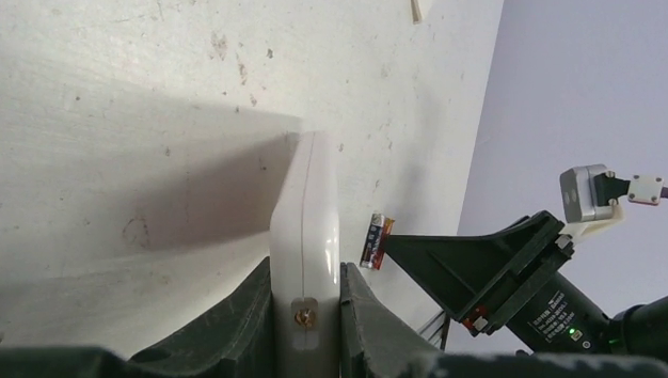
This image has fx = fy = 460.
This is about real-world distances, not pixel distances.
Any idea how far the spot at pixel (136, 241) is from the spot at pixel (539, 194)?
70.8 cm

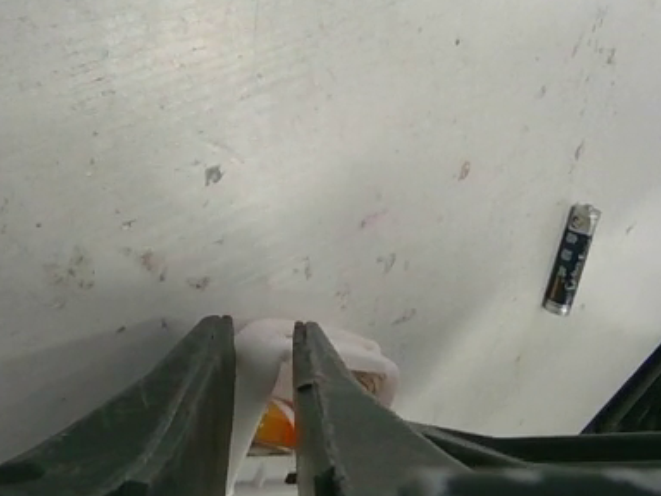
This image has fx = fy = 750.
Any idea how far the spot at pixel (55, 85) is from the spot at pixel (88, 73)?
0.6 cm

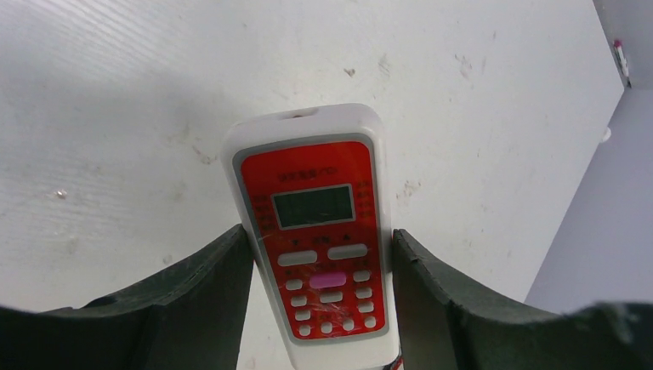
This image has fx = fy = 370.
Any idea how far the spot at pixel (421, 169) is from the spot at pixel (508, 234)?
28.7 cm

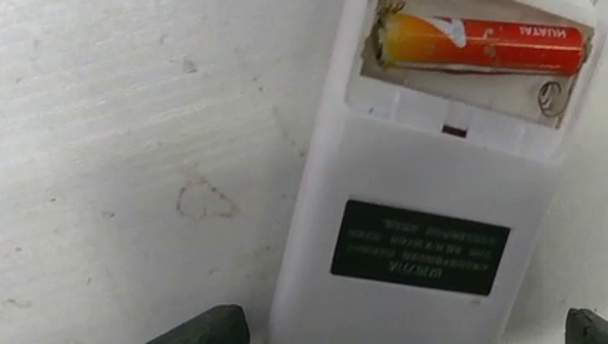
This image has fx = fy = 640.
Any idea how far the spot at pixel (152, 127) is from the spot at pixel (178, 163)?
0.9 cm

